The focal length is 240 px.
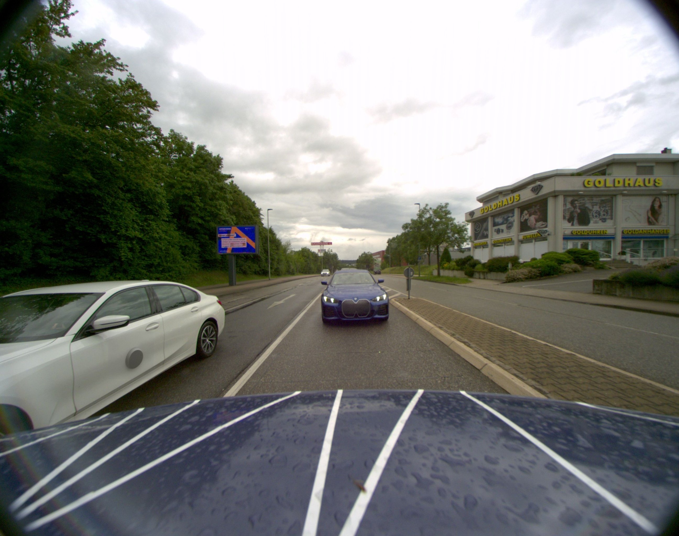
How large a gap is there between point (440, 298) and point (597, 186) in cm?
2682

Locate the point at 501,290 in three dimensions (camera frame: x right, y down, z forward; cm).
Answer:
(1059, 130, 1575)

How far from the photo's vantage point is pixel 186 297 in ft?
13.7

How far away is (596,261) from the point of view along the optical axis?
69.9 feet

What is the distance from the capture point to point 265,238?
137 feet

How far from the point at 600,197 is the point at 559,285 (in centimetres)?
1859

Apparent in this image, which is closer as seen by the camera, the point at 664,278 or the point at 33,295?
the point at 664,278

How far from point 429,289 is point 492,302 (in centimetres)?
627

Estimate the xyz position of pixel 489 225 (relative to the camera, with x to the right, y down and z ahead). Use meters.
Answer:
(22.76, -6.85, 36.43)

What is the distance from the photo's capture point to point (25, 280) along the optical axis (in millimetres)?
12410

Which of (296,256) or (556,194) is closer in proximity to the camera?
(556,194)

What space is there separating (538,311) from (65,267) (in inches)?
895

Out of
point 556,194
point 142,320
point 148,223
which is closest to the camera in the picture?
point 142,320

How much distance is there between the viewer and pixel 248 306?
11.1m

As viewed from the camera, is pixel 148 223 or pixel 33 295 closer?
pixel 33 295

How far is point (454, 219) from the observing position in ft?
86.5

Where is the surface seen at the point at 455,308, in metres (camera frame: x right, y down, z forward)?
(4.31, 1.42, 8.94)

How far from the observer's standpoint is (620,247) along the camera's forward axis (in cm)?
2540

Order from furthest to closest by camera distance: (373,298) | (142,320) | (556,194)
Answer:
1. (556,194)
2. (373,298)
3. (142,320)

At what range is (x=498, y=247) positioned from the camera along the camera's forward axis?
34981 millimetres

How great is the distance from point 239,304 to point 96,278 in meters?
10.8

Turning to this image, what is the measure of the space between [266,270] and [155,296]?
41.6 meters

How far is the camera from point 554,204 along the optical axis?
1007 inches
